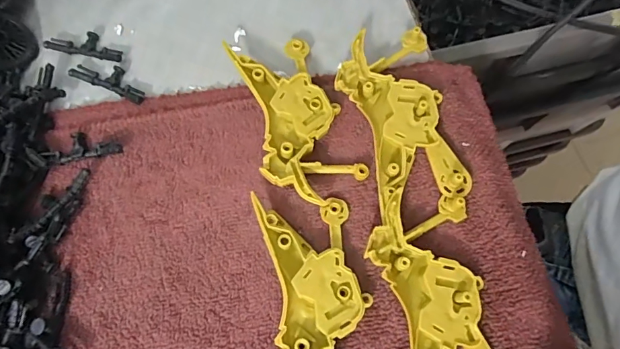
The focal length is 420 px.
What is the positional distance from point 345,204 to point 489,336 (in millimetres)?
90

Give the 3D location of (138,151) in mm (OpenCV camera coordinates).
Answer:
(-95, -13, 232)

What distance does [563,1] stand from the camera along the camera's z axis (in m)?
0.42

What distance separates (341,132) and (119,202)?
126mm

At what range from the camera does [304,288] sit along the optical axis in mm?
200

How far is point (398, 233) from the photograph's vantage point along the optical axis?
205 millimetres

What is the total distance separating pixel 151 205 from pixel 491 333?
179 millimetres

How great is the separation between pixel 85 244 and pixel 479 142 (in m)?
0.22

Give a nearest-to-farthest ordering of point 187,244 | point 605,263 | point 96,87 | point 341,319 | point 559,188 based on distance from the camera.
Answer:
1. point 341,319
2. point 187,244
3. point 96,87
4. point 605,263
5. point 559,188

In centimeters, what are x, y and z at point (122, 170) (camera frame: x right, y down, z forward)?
(-10.3, -0.2, 22.8)

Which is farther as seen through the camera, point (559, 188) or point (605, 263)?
point (559, 188)

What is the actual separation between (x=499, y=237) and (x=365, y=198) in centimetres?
6.8

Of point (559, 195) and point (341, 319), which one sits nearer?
point (341, 319)

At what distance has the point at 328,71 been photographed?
0.25 metres

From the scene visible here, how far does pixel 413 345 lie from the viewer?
0.624 ft

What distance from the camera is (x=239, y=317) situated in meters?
0.20

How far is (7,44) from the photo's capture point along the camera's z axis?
0.24 m

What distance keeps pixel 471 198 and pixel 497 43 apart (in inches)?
6.75

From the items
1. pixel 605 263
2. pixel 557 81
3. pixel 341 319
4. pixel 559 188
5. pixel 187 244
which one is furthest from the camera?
pixel 559 188

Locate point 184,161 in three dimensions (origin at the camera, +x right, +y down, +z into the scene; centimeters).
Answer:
(-6.9, -0.7, 23.0)

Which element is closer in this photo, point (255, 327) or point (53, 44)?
point (255, 327)

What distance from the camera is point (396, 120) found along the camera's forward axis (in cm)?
22.6

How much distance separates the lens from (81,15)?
0.26 m
